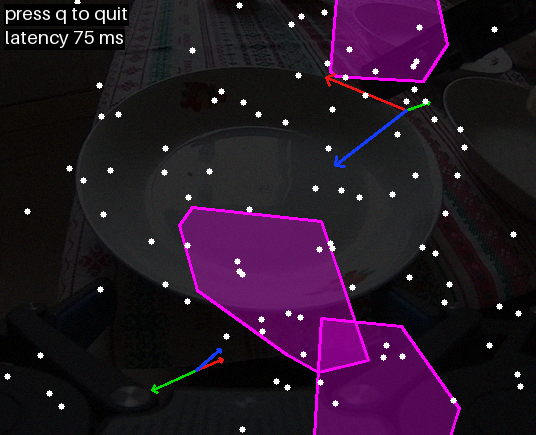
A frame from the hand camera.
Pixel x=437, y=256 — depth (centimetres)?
18.9 cm
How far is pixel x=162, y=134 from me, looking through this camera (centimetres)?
22.3 cm
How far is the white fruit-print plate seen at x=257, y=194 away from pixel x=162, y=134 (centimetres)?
7.1 cm
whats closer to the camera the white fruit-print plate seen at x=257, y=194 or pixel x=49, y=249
The white fruit-print plate seen at x=257, y=194
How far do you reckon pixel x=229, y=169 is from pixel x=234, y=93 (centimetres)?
6.2 cm
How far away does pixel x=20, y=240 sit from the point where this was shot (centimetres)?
86.5 cm
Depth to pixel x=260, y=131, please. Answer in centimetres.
24.5 cm
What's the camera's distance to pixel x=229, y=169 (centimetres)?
21.9 cm
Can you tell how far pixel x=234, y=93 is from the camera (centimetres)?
24.9 cm
